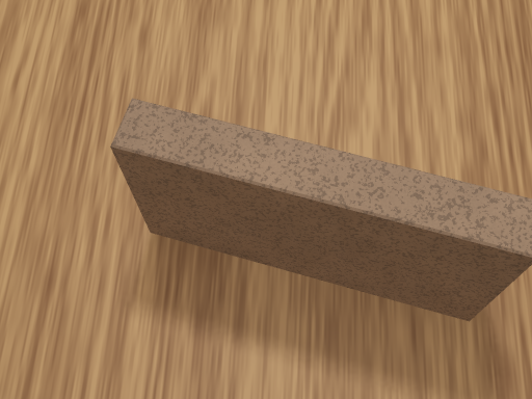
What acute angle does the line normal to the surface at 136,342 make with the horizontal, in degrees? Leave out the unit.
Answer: 90
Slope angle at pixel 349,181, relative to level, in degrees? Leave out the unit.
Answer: 0
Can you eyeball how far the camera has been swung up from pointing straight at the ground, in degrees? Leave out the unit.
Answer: 24
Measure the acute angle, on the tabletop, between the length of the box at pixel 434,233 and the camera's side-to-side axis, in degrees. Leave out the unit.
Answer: 17
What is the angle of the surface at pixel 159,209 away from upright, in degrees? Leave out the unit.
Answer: 0
